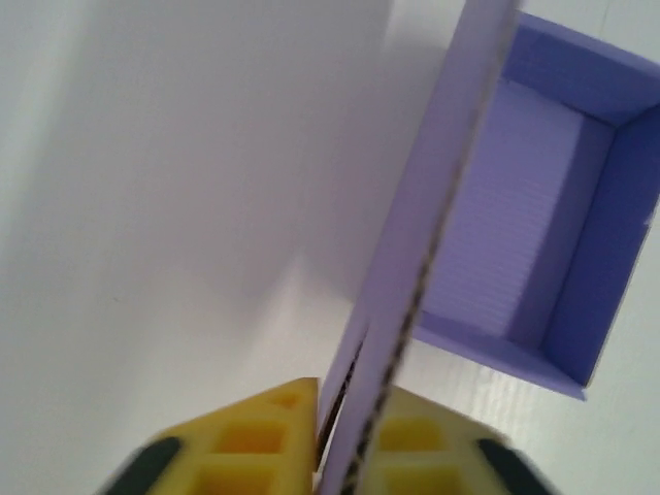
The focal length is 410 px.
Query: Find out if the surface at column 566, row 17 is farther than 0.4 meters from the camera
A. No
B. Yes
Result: A.
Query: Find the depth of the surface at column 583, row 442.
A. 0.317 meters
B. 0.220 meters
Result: B.
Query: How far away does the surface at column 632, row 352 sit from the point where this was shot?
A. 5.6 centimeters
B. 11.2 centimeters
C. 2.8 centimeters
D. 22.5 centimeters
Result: D.
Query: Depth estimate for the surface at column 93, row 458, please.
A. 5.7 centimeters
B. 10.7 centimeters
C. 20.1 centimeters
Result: C.
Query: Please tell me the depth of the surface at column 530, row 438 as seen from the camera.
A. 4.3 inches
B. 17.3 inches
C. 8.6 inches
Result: C.
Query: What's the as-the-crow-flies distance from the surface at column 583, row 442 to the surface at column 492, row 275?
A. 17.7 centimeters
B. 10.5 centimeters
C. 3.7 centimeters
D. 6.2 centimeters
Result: B.
